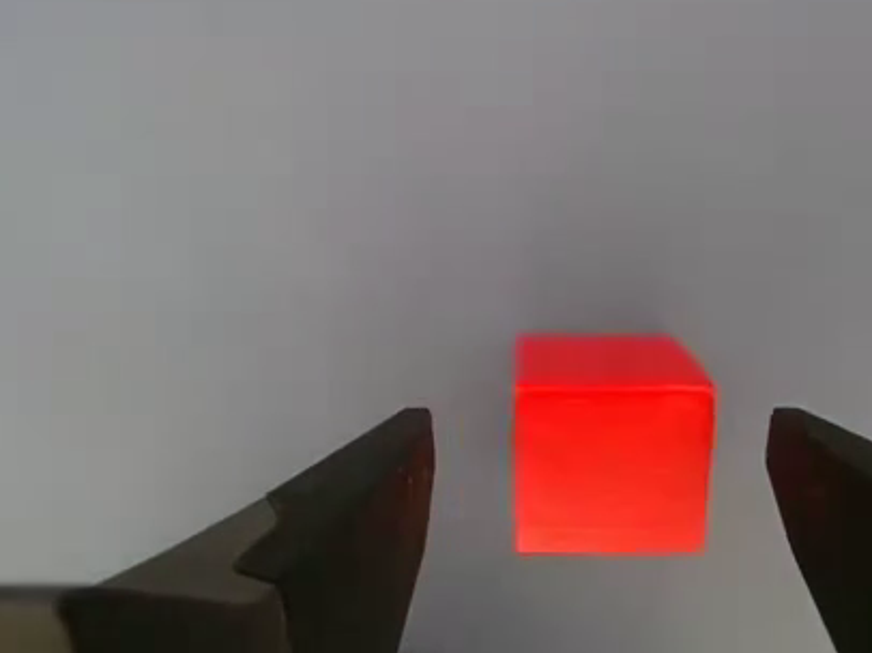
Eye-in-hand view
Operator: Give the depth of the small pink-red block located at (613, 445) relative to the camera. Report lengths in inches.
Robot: Approx. 4.1 inches.
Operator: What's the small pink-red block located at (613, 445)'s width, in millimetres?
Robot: Approx. 30 millimetres.
